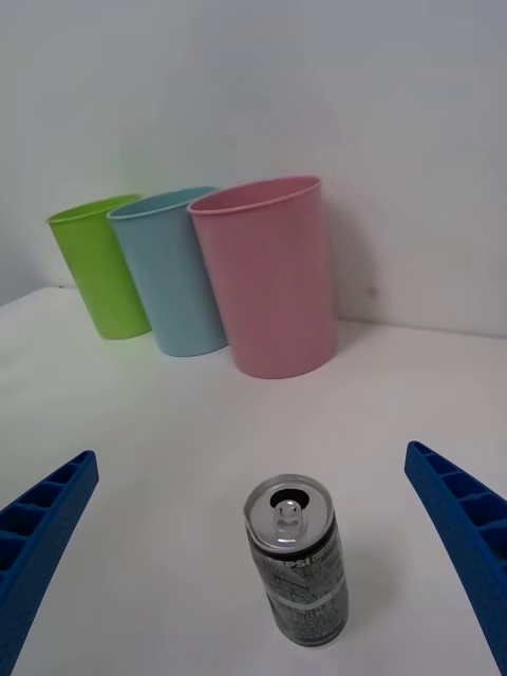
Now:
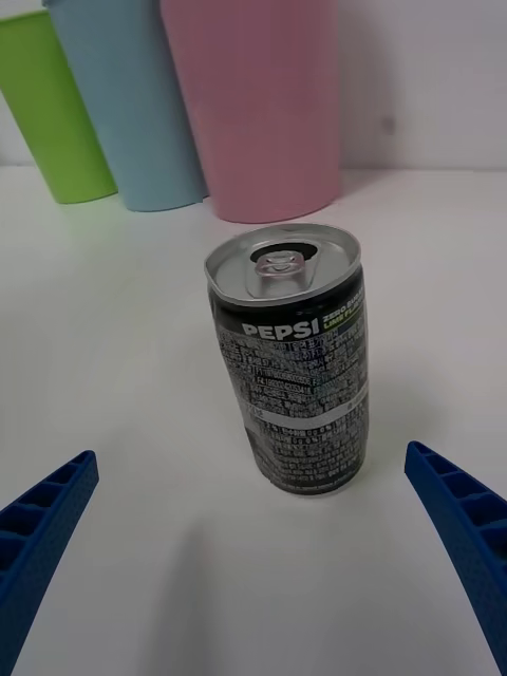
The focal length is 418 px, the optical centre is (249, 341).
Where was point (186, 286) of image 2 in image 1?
[215, 444]
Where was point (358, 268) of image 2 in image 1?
[331, 522]
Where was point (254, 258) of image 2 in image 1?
[272, 503]
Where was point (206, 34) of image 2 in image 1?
[230, 258]
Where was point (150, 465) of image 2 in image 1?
[199, 616]
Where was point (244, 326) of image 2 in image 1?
[268, 558]
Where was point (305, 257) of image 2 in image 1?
[302, 507]
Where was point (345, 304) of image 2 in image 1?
[325, 546]
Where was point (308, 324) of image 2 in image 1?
[304, 561]
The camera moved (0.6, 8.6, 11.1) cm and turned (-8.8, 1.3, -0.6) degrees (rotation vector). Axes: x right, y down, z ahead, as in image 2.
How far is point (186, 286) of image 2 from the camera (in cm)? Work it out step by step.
In image 1: (215, 444)
Lens distortion: small
With the camera's turn undone = (215, 444) rotated by (8.8, -1.3, 0.6) degrees = (206, 378)
Disparity in y = 378 − 286 = 92 px
Pixels from centre = 378 − 341 = 37 px
Depth = (focal length × move down − pixels from centre × move ahead) / disparity = (418 × 8.6 − 37 × 11.1) / 92 = (3594.8 − 410.7) / 92 = 3184.1 / 92 = 34.6 cm
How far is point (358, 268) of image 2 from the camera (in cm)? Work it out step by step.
In image 1: (331, 522)
Lens distortion: small
With the camera's turn undone = (331, 522) rotated by (8.8, -1.3, 0.6) degrees = (316, 450)
Disparity in y = 450 − 268 = 182 px
Pixels from centre = 450 − 341 = 109 px
Depth = (focal length × move down − pixels from centre × move ahead) / disparity = (418 × 8.6 − 109 × 11.1) / 182 = (3594.8 − 1209.9) / 182 = 2384.9 / 182 = 13.1 cm
